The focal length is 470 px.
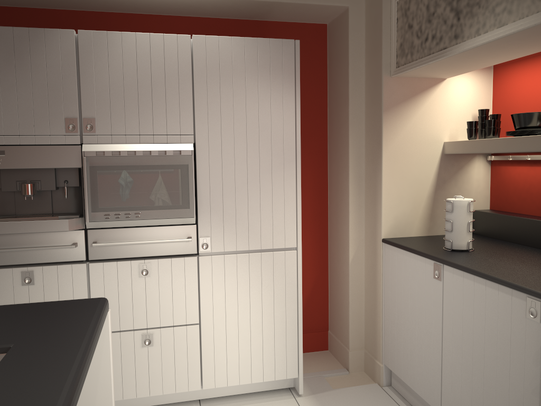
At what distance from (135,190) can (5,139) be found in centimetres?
72

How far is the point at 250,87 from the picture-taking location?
2807 mm

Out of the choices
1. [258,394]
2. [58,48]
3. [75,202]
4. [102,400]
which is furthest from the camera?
[258,394]

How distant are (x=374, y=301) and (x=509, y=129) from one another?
1.46 m

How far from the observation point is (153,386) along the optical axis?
2.81 meters

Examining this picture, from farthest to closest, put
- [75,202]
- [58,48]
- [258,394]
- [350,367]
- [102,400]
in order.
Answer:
1. [350,367]
2. [258,394]
3. [75,202]
4. [58,48]
5. [102,400]

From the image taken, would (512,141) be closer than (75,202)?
Yes

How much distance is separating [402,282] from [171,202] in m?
1.48

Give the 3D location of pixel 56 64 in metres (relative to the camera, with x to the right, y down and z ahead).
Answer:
(-1.17, -0.74, 2.55)

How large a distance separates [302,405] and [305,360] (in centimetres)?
71

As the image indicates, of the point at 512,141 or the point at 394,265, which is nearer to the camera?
the point at 512,141

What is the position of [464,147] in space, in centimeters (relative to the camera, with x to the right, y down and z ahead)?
(123, -34, 296)

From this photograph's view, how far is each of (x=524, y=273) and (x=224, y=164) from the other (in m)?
1.67

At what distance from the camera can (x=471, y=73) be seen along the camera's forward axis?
3182 mm

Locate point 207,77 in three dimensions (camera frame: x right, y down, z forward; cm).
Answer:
(-37, -72, 274)

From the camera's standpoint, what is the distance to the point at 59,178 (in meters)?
2.75

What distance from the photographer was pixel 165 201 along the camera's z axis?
272 cm

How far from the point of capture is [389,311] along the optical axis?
121 inches

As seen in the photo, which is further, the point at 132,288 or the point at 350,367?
the point at 350,367

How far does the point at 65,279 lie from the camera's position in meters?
2.65

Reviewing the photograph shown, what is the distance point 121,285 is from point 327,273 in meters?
1.72

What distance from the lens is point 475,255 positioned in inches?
100

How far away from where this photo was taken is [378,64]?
10.1 feet
